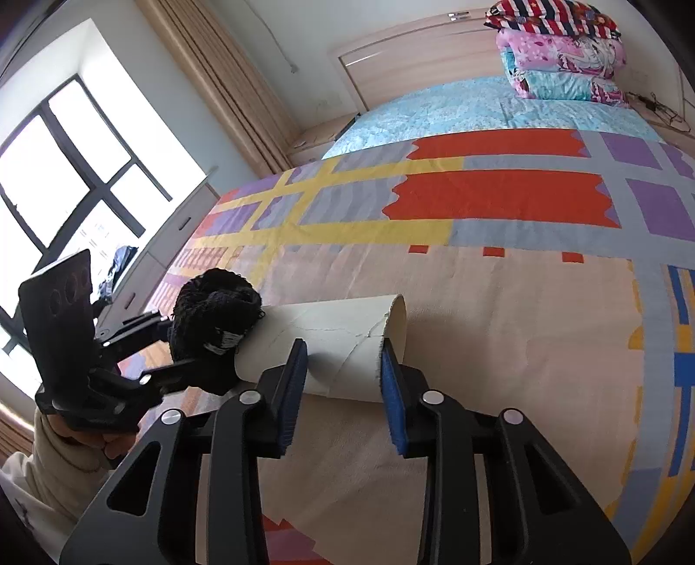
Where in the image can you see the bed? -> x=543, y=326
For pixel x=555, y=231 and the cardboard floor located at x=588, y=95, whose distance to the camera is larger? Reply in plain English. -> I can't spot any cardboard floor.
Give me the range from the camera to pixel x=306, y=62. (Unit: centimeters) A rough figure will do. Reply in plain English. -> That's 138 cm.
